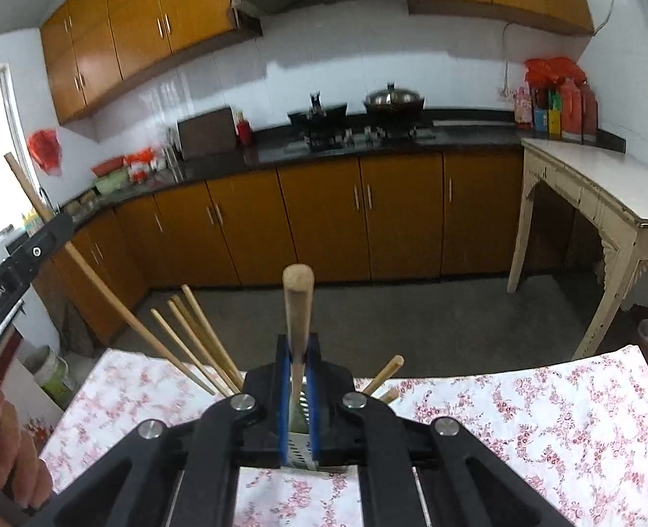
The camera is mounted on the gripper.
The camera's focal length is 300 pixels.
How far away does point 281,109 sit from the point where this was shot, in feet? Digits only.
5.5
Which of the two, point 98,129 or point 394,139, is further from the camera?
point 98,129
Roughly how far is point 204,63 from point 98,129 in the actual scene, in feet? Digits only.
3.9
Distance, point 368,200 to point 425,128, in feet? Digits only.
1.9
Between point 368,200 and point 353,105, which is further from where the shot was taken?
point 353,105
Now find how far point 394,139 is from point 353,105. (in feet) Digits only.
1.7
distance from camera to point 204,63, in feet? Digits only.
5.1
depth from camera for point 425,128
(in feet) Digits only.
4.8
